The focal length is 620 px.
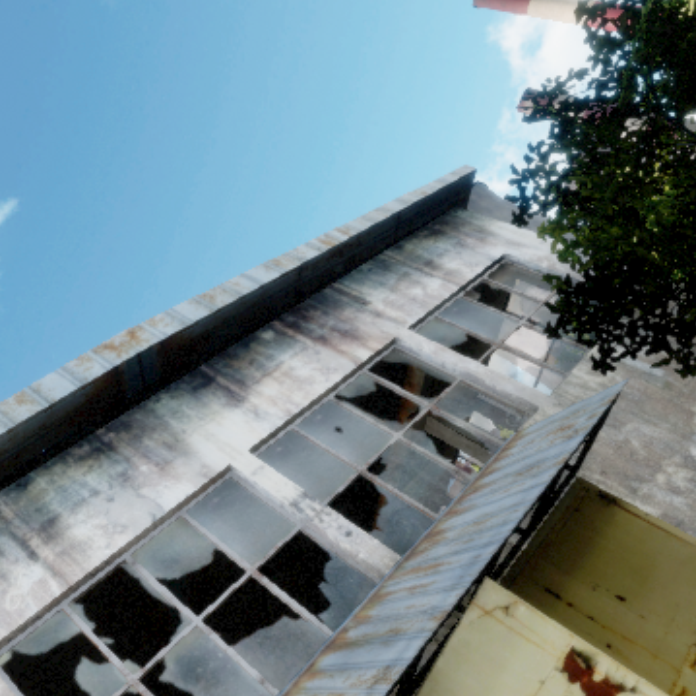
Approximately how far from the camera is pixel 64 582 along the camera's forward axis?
656cm

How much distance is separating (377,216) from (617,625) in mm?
8718

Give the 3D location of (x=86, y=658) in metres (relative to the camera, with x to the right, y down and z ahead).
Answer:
(-5.12, 6.08, 10.96)

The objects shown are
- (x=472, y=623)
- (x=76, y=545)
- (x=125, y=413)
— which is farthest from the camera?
(x=125, y=413)

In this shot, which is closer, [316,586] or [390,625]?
[390,625]

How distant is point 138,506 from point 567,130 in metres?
8.40

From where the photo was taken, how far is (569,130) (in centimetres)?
1039

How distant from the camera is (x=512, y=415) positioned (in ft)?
55.6

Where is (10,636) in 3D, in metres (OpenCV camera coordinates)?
(-3.69, 3.15, 6.02)

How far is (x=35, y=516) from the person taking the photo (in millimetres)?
7229

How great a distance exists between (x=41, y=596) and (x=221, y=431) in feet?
10.9

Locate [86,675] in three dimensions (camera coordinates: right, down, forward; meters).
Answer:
(-5.25, 6.59, 11.20)

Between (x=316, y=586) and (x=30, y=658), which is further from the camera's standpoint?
(x=316, y=586)

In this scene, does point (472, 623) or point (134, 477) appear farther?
point (134, 477)

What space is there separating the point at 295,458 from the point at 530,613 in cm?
1054

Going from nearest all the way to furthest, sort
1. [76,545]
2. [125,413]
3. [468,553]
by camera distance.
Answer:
1. [468,553]
2. [76,545]
3. [125,413]

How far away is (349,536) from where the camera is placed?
25.0 ft

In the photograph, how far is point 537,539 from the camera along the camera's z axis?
7895 millimetres

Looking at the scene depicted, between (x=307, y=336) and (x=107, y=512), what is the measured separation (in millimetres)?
4767

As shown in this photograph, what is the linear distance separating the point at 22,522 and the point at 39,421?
1.39m

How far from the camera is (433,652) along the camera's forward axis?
6.45m

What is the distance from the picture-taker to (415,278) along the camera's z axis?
504 inches

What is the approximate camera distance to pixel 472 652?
4.67 metres
